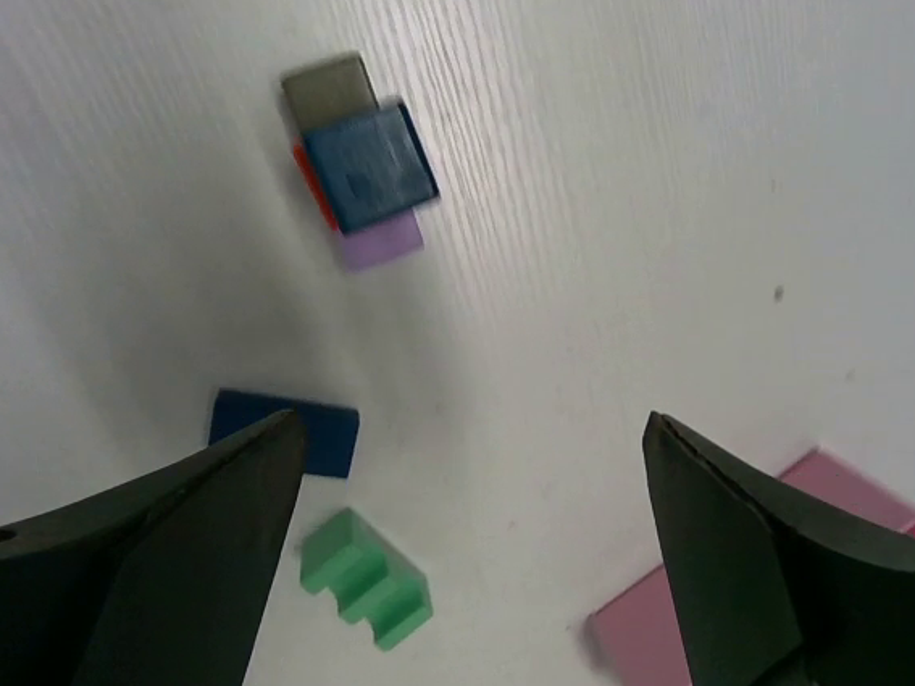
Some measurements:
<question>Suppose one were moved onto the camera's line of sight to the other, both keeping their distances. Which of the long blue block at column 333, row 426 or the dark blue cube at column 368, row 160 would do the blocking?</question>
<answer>the dark blue cube</answer>
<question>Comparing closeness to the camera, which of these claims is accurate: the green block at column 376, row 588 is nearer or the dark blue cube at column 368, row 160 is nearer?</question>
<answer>the dark blue cube is nearer</answer>
